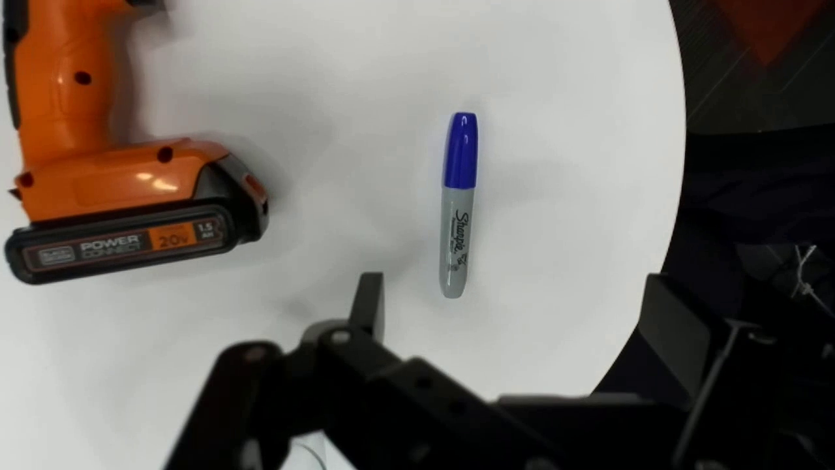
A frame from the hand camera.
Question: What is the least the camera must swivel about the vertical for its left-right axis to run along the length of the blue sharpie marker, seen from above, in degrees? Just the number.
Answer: 88

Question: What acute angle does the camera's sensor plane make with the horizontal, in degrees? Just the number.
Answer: 23

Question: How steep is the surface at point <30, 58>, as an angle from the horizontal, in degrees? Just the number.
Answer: 10

